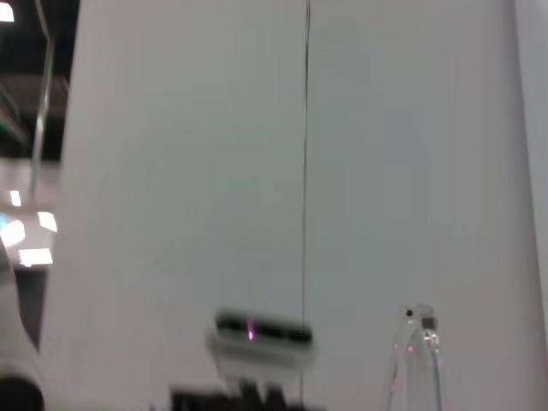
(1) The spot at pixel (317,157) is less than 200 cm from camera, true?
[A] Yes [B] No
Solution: A
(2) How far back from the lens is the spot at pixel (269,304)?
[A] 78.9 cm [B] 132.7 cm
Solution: A
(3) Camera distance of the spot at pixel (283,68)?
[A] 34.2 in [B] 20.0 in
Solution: A
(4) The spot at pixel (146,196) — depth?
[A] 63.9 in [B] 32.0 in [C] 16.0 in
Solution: B
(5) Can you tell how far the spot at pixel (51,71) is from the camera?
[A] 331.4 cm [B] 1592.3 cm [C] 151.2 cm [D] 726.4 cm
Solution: A
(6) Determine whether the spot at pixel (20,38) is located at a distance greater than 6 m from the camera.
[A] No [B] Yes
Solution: A
